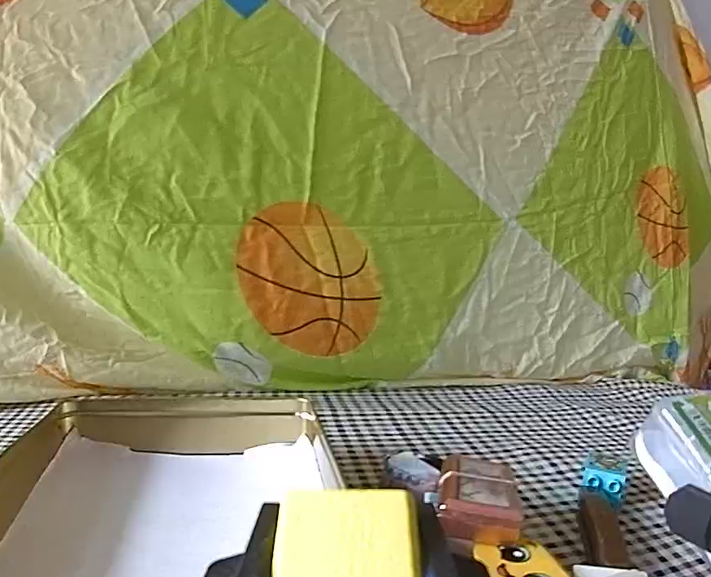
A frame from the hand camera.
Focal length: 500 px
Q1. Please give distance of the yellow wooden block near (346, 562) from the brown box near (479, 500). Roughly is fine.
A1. 0.15 m.

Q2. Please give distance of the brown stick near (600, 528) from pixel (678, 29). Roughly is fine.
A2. 0.88 m.

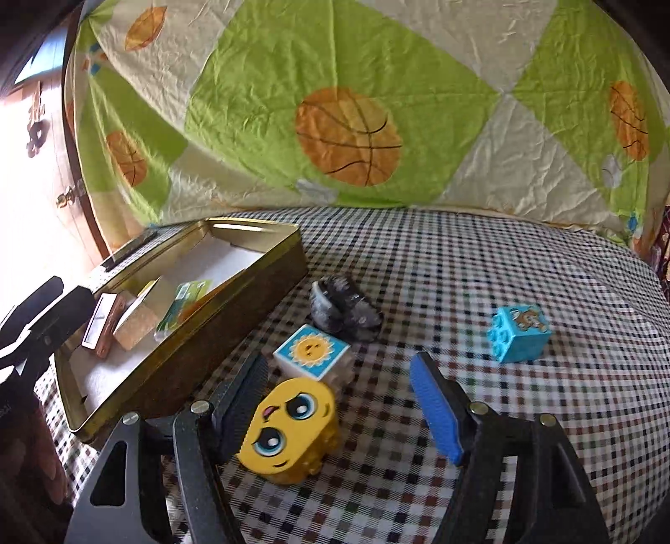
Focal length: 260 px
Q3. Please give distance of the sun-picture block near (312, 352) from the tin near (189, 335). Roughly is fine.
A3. 0.09 m.

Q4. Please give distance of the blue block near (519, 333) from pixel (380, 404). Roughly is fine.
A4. 0.11 m.

